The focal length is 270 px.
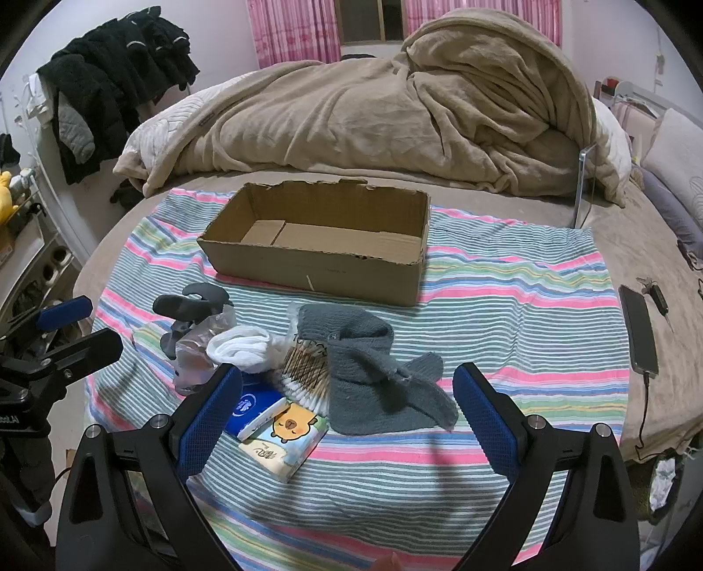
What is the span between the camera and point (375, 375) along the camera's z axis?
0.615 feet

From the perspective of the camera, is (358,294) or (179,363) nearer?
(179,363)

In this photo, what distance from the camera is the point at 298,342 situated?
228 mm

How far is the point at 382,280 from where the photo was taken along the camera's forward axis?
9.72 inches

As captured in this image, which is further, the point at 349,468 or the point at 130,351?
the point at 130,351

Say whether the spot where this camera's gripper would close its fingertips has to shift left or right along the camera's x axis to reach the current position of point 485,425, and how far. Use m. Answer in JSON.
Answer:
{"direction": "right", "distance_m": 0.047}

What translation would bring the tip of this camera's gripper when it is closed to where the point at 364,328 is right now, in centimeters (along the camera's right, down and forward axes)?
(1.2, -0.6, 7.3)

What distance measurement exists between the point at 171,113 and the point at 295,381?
0.780 m

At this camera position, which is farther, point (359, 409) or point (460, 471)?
point (359, 409)

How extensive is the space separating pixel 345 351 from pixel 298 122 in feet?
1.639

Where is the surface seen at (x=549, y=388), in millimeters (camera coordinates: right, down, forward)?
(197, 97, 196)

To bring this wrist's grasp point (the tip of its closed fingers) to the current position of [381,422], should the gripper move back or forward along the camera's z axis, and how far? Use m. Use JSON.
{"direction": "forward", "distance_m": 0.065}

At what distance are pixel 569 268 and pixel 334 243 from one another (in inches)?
13.13

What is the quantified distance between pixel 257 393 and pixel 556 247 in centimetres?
42.6

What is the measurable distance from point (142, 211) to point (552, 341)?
87.4cm

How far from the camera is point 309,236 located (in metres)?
0.358

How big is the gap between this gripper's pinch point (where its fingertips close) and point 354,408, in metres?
0.087

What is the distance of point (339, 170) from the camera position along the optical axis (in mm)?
526

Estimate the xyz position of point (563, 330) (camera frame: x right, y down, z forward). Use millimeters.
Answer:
(245, 47, 232)

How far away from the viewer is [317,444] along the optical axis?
0.646ft

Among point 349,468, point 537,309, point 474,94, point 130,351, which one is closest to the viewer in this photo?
point 349,468

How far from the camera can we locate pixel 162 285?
1.148 feet

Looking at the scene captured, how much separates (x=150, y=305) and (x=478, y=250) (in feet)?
1.569

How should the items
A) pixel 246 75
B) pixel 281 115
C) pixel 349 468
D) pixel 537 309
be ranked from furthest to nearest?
1. pixel 246 75
2. pixel 281 115
3. pixel 537 309
4. pixel 349 468

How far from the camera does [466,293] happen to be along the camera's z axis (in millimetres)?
264

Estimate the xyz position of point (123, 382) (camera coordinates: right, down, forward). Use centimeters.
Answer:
(-23.2, 9.7, 19.6)

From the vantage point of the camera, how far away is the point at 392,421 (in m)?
0.193
